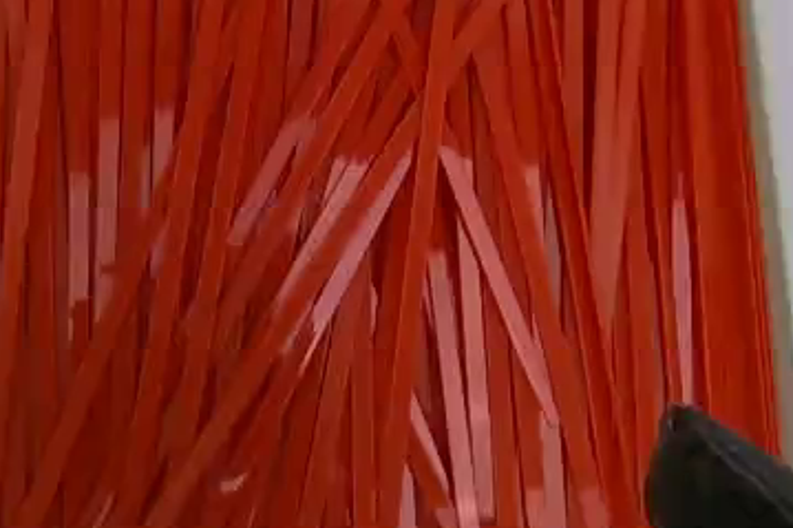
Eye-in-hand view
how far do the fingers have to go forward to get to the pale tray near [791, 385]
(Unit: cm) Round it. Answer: 12 cm
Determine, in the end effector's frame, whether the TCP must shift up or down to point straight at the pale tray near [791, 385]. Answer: down
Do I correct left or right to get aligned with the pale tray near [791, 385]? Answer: right
